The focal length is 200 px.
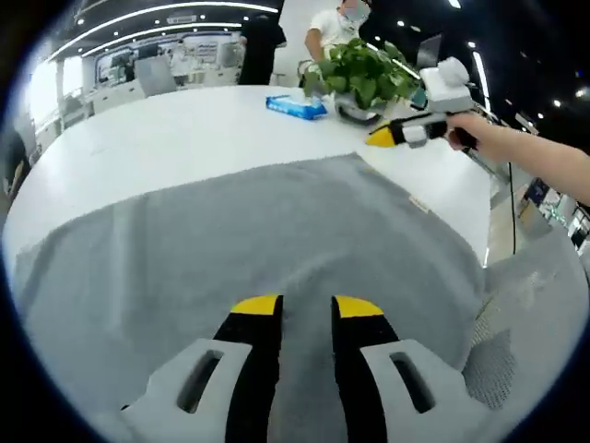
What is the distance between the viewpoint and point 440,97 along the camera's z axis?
0.18 m

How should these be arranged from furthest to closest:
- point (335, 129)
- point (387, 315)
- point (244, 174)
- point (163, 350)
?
point (335, 129)
point (244, 174)
point (387, 315)
point (163, 350)

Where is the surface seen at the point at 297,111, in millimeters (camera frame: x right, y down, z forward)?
(-14, -283, 479)

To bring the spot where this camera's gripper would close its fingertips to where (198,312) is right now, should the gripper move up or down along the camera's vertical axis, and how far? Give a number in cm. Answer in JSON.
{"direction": "down", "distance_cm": 2.0}

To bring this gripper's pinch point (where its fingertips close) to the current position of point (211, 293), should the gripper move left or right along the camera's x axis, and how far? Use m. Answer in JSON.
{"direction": "left", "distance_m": 0.067}

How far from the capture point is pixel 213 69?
67.98 inches

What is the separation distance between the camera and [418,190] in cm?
32.6

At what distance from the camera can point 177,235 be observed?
0.515 ft

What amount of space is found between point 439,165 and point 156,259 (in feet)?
2.35

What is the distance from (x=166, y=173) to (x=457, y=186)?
2.181 ft

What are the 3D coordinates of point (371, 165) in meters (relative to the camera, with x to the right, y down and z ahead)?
(0.130, -0.094, 0.348)

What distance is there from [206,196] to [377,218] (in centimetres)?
20.6

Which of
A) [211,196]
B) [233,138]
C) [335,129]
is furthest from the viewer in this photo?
[335,129]

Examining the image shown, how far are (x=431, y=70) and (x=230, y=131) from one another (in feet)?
1.22

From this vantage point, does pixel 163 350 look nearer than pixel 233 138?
Yes

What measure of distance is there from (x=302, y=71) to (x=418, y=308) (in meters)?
0.68

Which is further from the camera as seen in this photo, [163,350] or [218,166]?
[218,166]

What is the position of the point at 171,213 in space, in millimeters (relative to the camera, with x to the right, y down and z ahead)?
(-138, -2, 173)

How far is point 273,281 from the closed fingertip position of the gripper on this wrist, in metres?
0.03

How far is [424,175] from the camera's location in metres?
0.40

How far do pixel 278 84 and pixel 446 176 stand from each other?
9.893 feet

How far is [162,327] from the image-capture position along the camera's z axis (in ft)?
0.32

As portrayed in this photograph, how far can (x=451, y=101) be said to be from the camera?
6.84 inches

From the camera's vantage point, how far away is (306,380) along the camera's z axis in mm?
96

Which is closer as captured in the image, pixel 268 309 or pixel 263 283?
pixel 268 309

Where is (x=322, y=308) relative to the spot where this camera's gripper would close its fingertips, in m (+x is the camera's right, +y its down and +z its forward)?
(0.018, 0.022, 0.015)

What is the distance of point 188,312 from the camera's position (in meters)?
0.11
